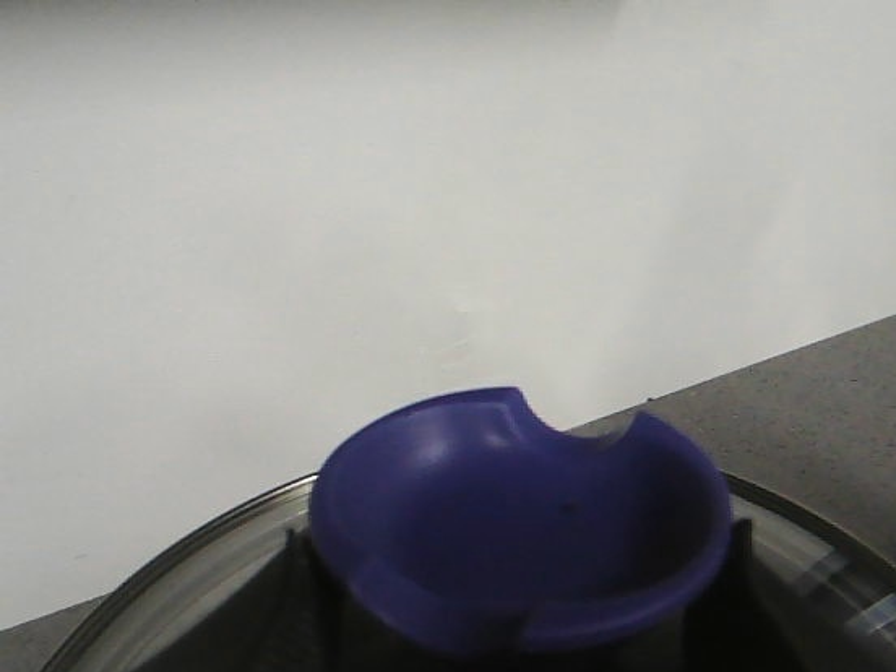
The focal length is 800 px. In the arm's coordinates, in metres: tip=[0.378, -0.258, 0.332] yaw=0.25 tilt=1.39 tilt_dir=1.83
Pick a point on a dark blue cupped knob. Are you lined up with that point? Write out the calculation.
Dark blue cupped knob: at (520, 526)
Where the gripper would land if it went straight down: (517, 585)
Offset right in the picture ≈ 0.001 m
Offset up in the picture ≈ 0.004 m
Picture right, in the arm's axes = (cos(yaw), sin(yaw)) = (cos(0.25), sin(0.25)) = (0.969, 0.247)
Picture up, in the arm's axes = (-sin(yaw), cos(yaw)) = (-0.247, 0.969)
Move = offset right × picture right + offset up × picture up = 0.001 × (0.969, 0.247) + 0.004 × (-0.247, 0.969) = (0.000, 0.004) m
Target = tip + move = (0.378, -0.258) + (0.000, 0.004) = (0.378, -0.254) m
Distance to move = √(0.000² + 0.004²) = 0.004 m
Lined up (within 0.02 m)? 0.004 < 0.02, so yes
